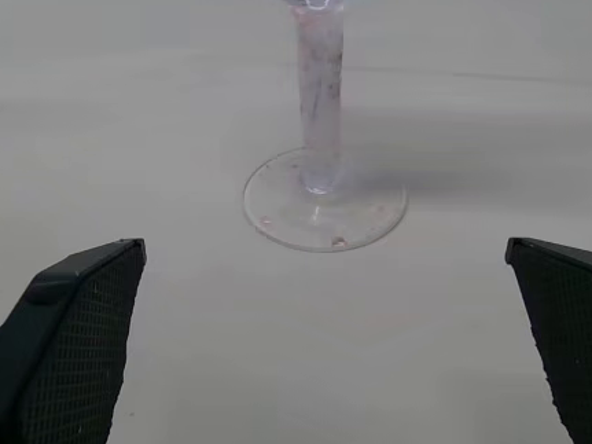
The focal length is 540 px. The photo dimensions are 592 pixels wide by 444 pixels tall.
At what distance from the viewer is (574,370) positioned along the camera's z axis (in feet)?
0.276

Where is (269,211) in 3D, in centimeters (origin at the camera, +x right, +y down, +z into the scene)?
(-1.2, -0.5, 24.0)

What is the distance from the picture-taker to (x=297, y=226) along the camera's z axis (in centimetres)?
23.3

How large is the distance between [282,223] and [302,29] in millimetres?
83

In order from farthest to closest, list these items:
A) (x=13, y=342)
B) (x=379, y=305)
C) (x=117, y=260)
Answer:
(x=379, y=305), (x=117, y=260), (x=13, y=342)

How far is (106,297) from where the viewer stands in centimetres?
8.3

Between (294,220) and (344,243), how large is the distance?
2.5 centimetres

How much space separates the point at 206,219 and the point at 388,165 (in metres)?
0.092

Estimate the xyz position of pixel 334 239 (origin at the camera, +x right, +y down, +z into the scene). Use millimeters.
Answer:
(16, 7, 227)

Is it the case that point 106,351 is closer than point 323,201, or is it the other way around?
point 106,351

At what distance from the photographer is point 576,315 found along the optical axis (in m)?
0.084

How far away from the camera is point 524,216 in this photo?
236mm

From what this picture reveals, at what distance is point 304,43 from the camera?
0.192m

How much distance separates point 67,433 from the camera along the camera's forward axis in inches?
2.65

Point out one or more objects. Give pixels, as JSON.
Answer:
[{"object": "glass", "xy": [319, 65]}]

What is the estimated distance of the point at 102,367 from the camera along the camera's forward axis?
0.260 feet

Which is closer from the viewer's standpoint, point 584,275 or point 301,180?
point 584,275
